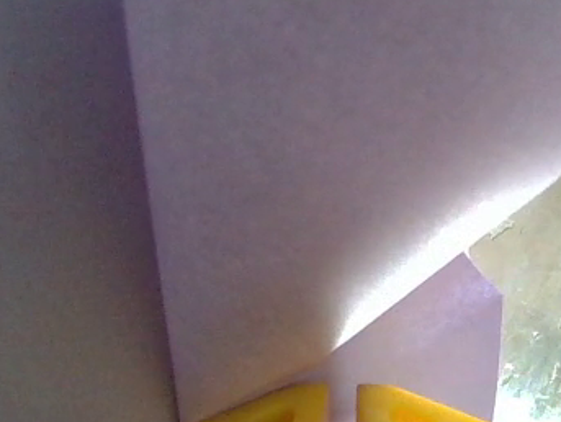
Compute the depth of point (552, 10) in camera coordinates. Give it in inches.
4.8 inches
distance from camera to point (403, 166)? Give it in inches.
3.9 inches
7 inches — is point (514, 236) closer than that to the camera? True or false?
true
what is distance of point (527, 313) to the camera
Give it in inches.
6.5 inches
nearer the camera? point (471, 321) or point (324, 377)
point (324, 377)
